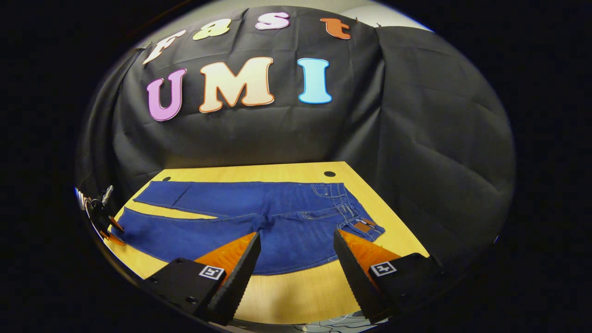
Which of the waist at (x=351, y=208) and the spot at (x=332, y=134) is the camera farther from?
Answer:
the spot at (x=332, y=134)
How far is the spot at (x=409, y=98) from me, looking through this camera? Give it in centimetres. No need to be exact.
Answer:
59cm
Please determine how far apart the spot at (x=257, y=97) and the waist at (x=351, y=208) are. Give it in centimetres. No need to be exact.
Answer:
68cm
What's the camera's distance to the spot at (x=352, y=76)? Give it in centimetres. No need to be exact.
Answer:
67cm
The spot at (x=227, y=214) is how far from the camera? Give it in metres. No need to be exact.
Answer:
0.39m
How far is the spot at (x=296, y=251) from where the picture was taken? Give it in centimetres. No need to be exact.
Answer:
29cm
